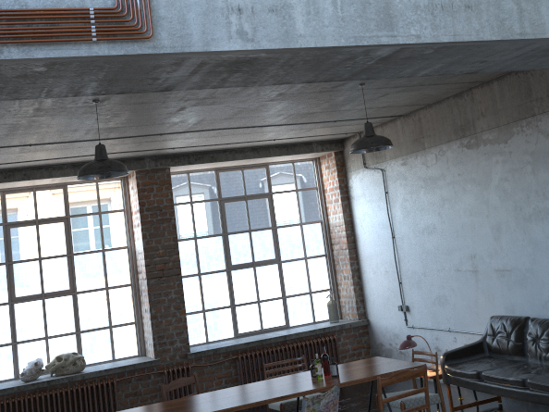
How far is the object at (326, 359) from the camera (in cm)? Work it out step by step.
Endpoints: (325, 344), (328, 376)
Real size ~ 32.2 cm
Size in the image = sqrt((328 - 325)**2 + (376 - 344)**2) = 32 px
Focal length ~ 820 px
Distance from the camera = focal length * real size / size in the image = 820 * 32.2 / 32 = 825.1 cm
